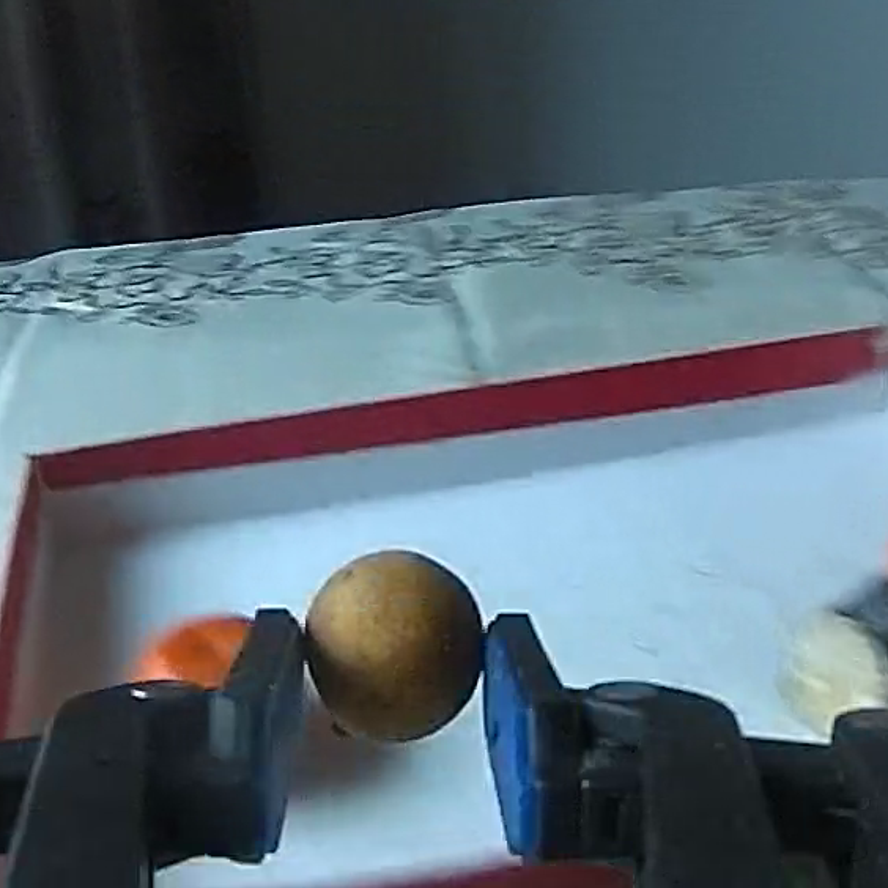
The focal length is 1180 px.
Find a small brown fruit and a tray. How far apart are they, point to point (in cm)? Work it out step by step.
Small brown fruit: at (392, 622), depth ~ 13.1 cm
Tray: at (671, 509), depth ~ 37.5 cm
Difference in the image plane ~ 9.2 cm
Depth difference = 37.5 - 13.1 = 24.4 cm
Total distance = sqrt(difference in the image plane**2 + depth difference**2) = sqrt(9.2**2 + 24.4**2) = 26.1 cm
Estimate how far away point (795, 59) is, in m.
1.127
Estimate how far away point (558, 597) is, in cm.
33.9
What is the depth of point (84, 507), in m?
0.371
